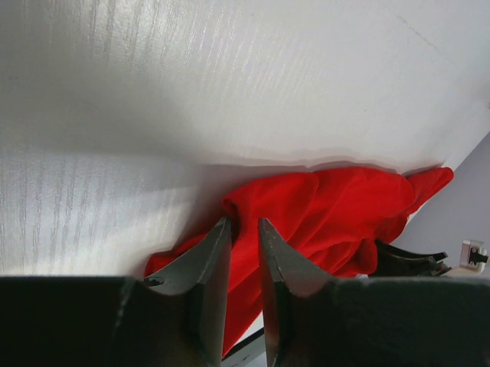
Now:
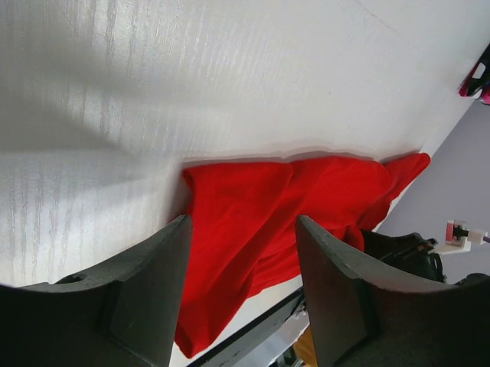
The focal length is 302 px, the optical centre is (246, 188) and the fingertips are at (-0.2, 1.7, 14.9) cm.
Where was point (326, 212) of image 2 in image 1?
[346, 225]
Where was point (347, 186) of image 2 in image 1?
[368, 198]
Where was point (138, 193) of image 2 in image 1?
[175, 200]
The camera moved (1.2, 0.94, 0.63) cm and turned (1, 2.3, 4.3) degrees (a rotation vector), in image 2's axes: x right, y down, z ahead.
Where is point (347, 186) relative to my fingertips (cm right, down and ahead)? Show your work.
In image 1: (368, 198)
Lens distortion: small
Corrected for the turn = (368, 198) rotated by (-1, -2.3, -4.3) degrees = (355, 194)
Shift in x = 355 - 347 = 8 px, too small to triangulate
Depth by eye ≈ 37.5 cm
Right of the camera = (x - centre x) · depth / focal length = (347 - 246) · 37.5 / 302 = 12.5 cm
Down from the camera = (y - centre y) · depth / focal length = (186 - 188) · 37.5 / 302 = -0.2 cm
From the fingertips = (right, down, depth) - fingertips = (12.5, -0.2, 37.5) - (-0.2, 1.7, 14.9) = (12.7, -1.9, 22.6) cm
Between the fingers? no
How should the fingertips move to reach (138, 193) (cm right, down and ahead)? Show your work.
In image 1: (175, 200)
Lens distortion: small
Corrected for the turn = (175, 200) rotated by (-1, -2.3, -4.3) degrees = (163, 211)
Shift in x = 163 - 138 = 25 px
Pixels from centre = 163 - 246 = -83 px
Depth = (focal length · move right - pixels from centre · move ahead) / shift = (302 · 1.2 - (-83) · 0.63) / 25 = (362.4 - (-52.29)) / 25 = 414.69 / 25 = 16.6 cm
Right of the camera = (x - centre x) · depth / focal length = (138 - 246) · 16.6 / 302 = -5.9 cm
Down from the camera = (y - centre y) · depth / focal length = (193 - 188) · 16.6 / 302 = 0.3 cm
From the fingertips = (right, down, depth) - fingertips = (-5.9, 0.3, 16.6) - (-0.2, 1.7, 14.9) = (-5.7, -1.4, 1.7) cm
Between the fingers? no
